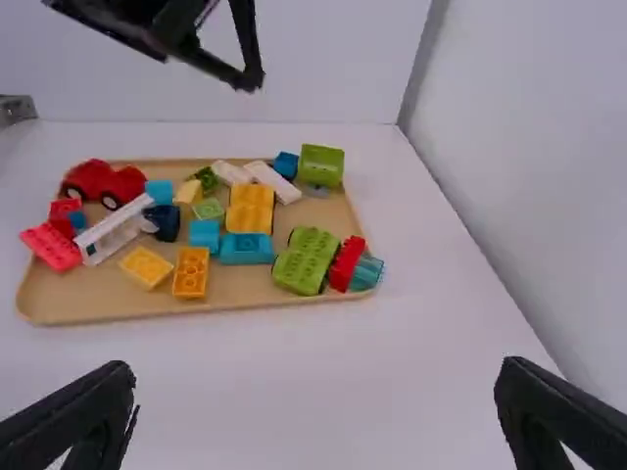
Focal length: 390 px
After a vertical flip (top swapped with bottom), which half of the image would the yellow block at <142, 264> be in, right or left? Left.
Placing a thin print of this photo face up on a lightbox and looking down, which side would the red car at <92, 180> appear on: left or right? Left.
